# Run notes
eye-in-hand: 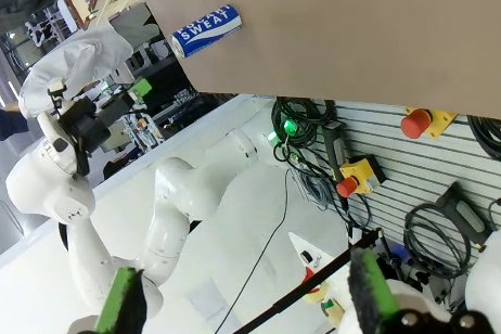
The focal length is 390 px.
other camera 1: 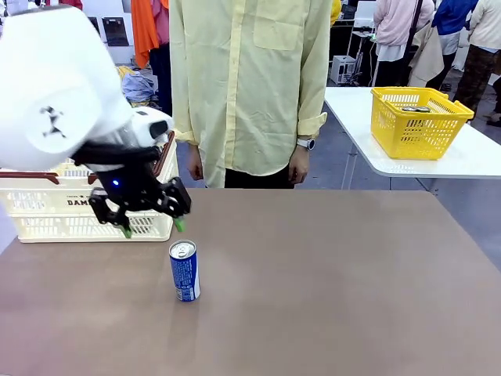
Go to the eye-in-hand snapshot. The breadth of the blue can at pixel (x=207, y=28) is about 53 mm.
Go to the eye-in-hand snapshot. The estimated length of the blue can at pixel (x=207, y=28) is 136 mm.
